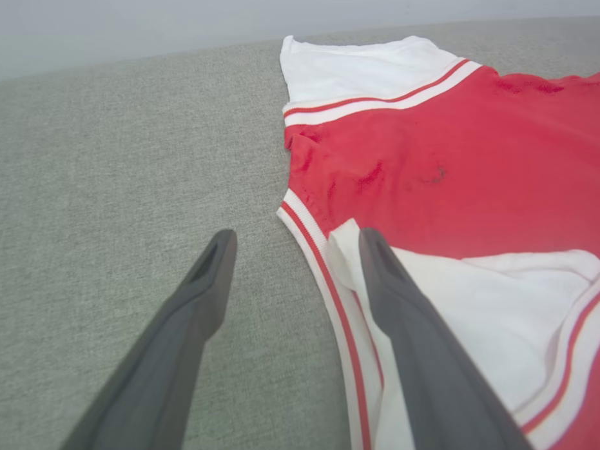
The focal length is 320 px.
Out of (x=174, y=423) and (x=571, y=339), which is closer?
(x=174, y=423)

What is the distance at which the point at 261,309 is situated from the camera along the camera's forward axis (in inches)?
6.15

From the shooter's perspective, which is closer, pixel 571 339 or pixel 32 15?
pixel 571 339

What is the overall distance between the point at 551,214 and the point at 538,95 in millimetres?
124

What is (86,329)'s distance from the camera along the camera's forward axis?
15.1cm

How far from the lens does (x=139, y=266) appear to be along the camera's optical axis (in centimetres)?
16.7

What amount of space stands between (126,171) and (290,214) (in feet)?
0.365

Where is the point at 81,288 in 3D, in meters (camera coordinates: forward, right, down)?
(0.161, -0.109, 0.032)

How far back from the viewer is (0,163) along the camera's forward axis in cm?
20.8

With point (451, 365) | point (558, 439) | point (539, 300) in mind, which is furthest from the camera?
point (539, 300)

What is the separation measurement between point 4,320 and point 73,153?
0.112 meters

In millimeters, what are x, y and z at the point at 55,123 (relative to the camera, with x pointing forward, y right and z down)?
(230, -179, -74)

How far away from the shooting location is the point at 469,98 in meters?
0.239

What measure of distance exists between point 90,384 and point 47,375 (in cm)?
2.1

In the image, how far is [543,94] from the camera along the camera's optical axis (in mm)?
245

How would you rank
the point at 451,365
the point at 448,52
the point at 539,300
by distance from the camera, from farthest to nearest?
the point at 448,52, the point at 539,300, the point at 451,365

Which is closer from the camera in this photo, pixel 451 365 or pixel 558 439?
pixel 451 365

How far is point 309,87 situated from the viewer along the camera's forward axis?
24.4 centimetres

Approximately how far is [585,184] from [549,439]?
6.48 inches

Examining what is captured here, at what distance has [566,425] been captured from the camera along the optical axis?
121mm

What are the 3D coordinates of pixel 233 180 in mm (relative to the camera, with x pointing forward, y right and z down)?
(196, -40, -28)

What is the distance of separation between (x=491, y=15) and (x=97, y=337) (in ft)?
2.135

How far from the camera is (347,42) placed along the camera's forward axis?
0.304m
